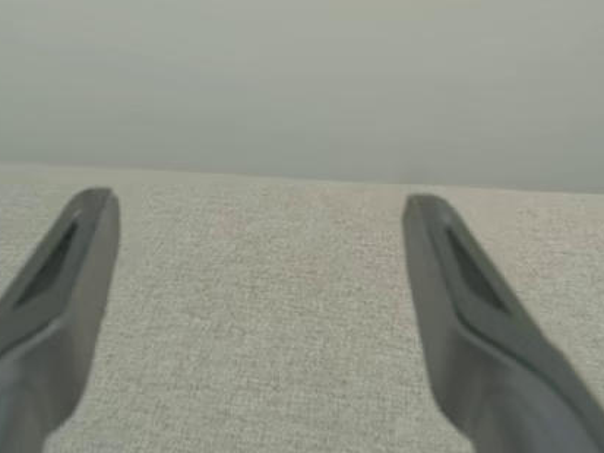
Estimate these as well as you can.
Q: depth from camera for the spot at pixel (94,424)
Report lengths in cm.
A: It's about 27.5 centimetres away.
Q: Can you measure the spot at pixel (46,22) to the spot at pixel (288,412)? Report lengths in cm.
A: roughly 50.1 centimetres
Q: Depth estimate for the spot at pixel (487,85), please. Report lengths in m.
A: Somewhere near 0.593 metres.
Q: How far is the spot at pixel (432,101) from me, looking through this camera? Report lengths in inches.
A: Roughly 24.0 inches from the viewpoint.
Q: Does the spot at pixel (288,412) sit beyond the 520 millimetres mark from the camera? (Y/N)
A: N
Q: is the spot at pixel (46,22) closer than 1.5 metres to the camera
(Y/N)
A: Y
